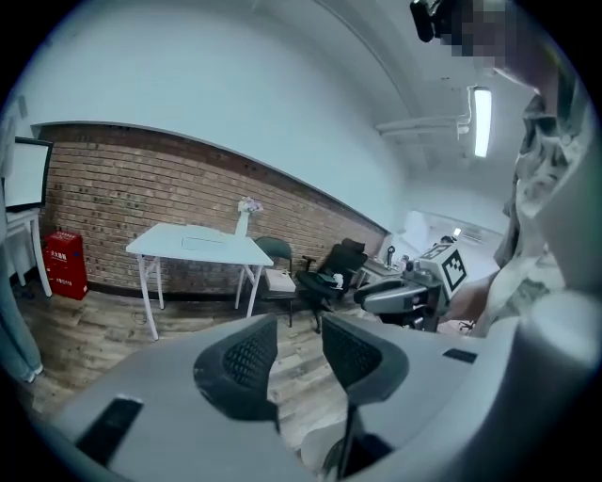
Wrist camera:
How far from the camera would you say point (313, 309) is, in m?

1.84 metres.

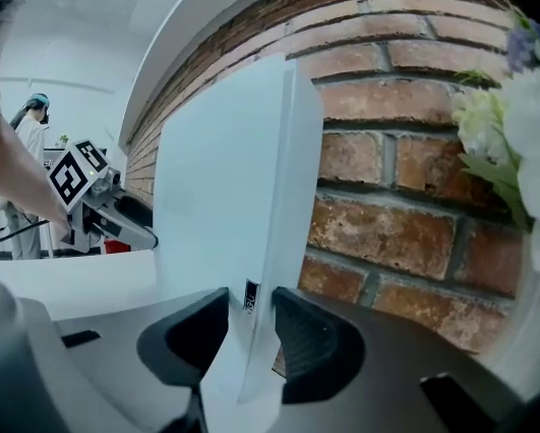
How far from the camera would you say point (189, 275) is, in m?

0.13 metres.

